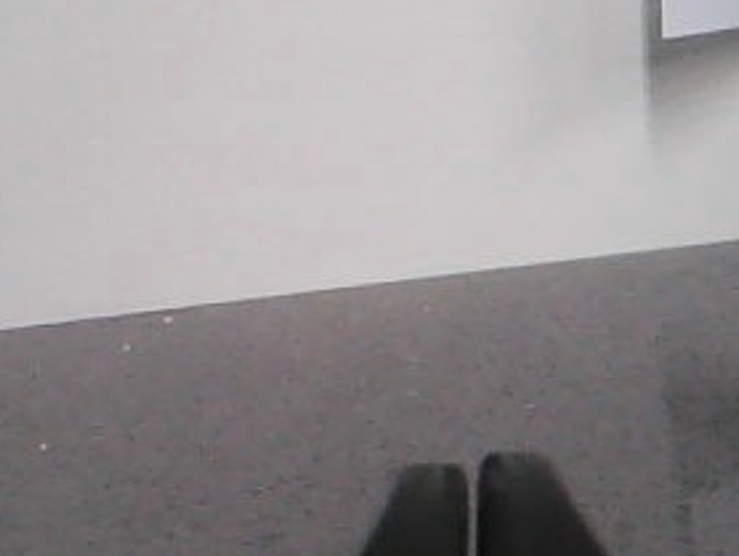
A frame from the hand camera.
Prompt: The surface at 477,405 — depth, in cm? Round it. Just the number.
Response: 50

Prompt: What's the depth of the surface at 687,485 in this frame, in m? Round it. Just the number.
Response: 0.42

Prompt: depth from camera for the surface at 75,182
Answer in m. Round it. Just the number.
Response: 0.65

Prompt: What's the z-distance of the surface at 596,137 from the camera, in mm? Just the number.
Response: 655

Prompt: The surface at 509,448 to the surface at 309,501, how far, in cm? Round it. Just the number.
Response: 7

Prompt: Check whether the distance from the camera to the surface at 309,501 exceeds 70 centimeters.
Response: no

